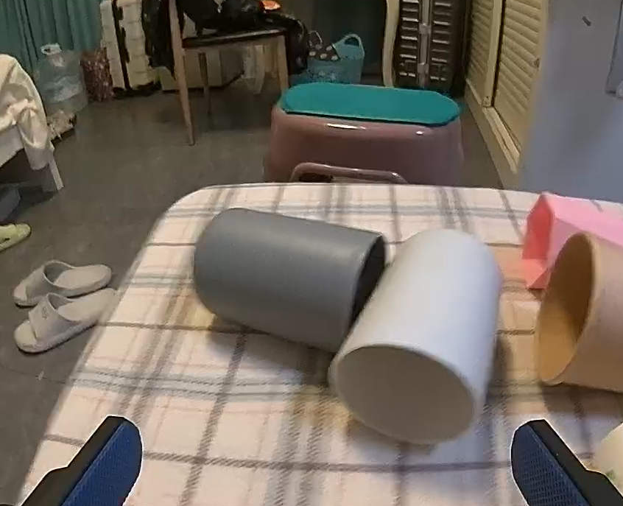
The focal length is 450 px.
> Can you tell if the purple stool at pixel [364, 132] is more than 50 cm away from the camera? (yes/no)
yes
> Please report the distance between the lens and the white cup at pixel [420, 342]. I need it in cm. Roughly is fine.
18 cm
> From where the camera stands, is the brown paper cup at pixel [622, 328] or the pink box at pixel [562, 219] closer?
the brown paper cup
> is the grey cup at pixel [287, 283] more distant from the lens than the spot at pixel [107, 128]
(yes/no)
no
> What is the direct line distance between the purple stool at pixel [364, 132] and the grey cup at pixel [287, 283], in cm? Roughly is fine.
50 cm
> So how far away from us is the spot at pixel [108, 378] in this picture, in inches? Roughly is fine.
10 in
